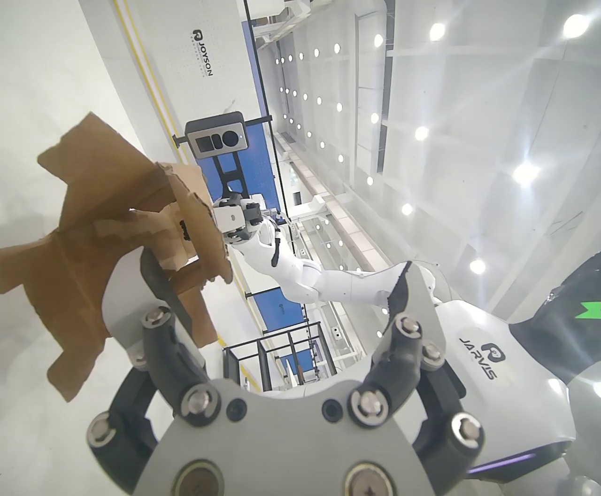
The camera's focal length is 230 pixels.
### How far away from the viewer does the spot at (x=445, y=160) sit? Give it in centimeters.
385.7

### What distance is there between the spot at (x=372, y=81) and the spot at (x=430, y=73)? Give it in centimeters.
139.3

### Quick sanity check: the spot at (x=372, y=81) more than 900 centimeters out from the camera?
no

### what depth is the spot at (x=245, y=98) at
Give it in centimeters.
247.7

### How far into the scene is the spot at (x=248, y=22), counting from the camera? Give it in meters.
2.148

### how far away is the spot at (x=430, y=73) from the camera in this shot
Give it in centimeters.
356.1

